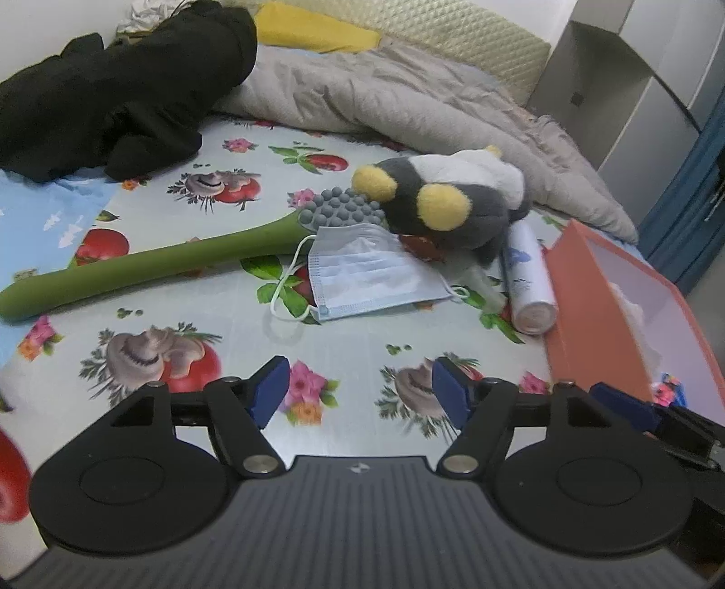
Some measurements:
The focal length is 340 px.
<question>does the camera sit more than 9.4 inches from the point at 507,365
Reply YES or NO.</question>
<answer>YES</answer>
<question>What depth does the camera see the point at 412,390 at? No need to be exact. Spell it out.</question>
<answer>eleven inches</answer>
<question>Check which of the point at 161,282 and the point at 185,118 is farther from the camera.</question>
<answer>the point at 185,118</answer>
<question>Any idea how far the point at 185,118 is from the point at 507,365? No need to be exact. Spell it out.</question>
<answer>twenty-one inches</answer>
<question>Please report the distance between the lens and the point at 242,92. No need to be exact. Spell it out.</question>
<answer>twenty-one inches</answer>
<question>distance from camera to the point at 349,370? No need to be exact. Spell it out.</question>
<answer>eleven inches</answer>
